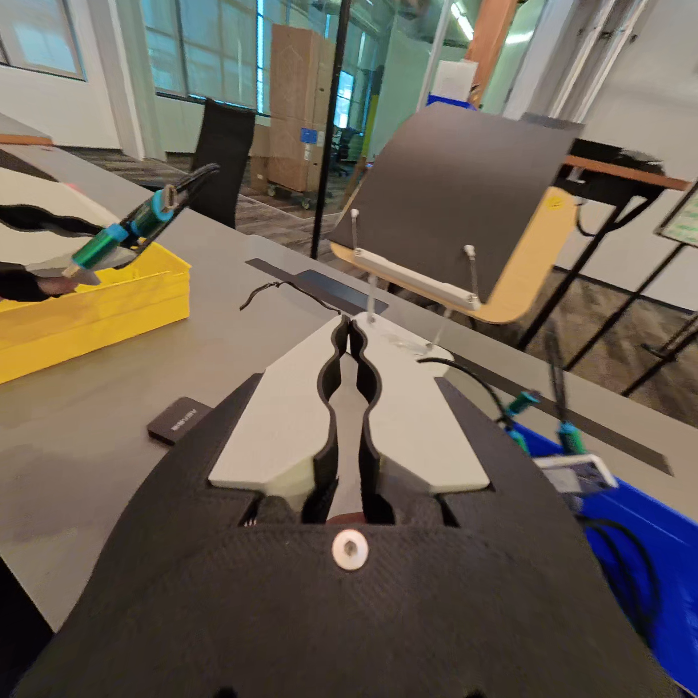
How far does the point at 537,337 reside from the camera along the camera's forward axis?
228.6cm

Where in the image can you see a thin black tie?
[278, 284]

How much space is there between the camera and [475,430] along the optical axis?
77mm

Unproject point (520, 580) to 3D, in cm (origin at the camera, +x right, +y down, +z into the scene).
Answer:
(2.7, 3.7, 4.6)

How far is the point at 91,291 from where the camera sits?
382mm

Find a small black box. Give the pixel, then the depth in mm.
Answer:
(177, 419), 361 mm

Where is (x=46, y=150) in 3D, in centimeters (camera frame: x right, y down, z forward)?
(-129.7, -85.2, 125.6)

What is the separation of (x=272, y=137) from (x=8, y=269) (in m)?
4.309

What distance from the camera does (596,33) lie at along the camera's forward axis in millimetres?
2784

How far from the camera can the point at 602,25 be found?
108.73 inches

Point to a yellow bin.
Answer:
(94, 313)

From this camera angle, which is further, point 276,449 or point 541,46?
point 541,46

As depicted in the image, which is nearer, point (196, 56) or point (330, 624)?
point (330, 624)

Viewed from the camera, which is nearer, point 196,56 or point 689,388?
point 689,388

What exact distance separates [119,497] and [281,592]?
0.352 meters

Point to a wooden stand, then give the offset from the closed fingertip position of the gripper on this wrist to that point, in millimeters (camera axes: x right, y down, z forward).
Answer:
(534, 264), offset (271, -109, 275)

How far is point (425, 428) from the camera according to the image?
77 millimetres

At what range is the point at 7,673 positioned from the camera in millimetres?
224

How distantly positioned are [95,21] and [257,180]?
2398mm

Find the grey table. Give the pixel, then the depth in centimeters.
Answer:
(94, 434), 34.0 centimeters

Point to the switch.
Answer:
(570,476)

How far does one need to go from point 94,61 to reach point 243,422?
233.03 inches

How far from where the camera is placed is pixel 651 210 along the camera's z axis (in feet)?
10.540
